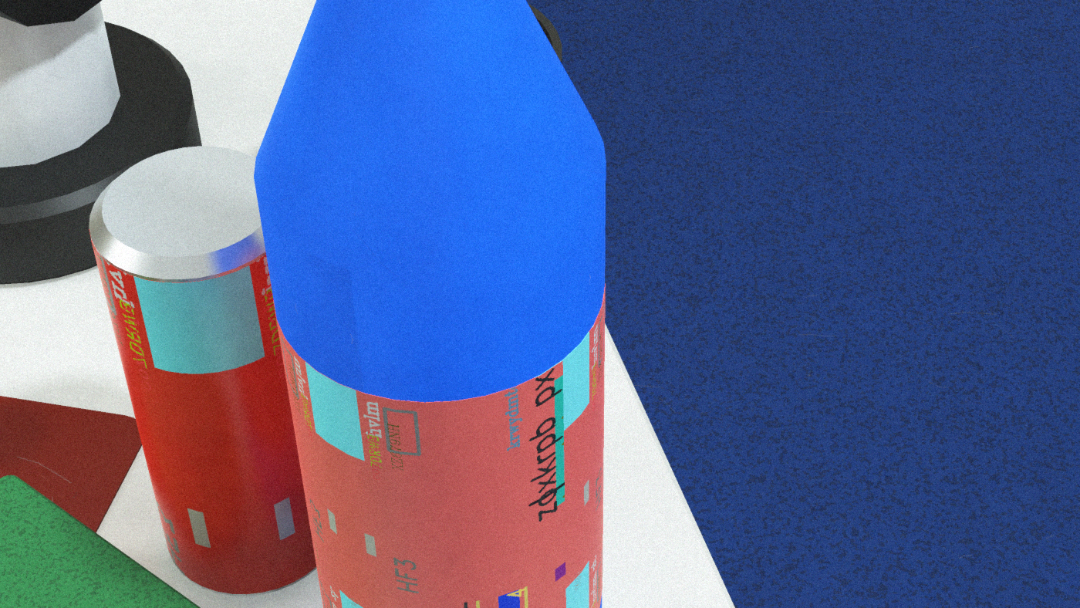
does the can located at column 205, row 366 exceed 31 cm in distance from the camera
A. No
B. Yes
B.

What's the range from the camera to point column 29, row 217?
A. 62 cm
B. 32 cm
A.

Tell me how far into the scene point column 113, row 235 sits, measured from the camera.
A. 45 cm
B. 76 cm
A.

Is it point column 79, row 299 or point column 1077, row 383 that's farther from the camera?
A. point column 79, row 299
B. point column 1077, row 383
B.

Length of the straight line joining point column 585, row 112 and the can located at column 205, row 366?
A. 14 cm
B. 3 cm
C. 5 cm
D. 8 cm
A.

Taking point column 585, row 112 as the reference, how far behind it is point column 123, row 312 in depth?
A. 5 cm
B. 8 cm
B.

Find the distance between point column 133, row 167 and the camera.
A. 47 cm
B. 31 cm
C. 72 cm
A.

